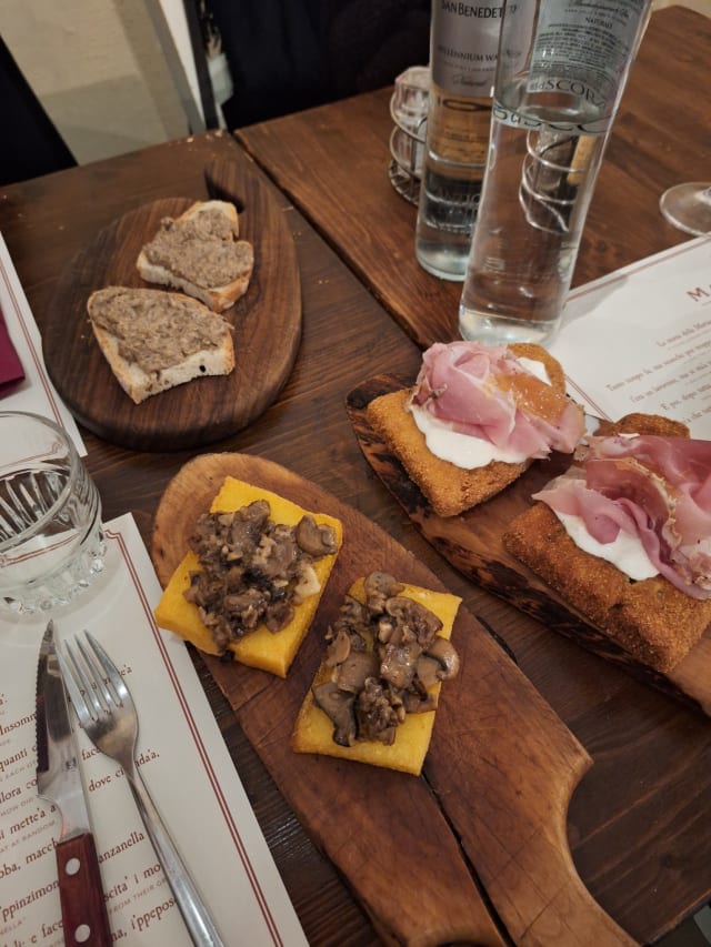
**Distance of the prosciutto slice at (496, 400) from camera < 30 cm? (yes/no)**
No.

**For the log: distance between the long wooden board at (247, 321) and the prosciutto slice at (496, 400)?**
About 18.3 cm.

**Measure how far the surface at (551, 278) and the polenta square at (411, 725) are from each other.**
About 28.2 cm.

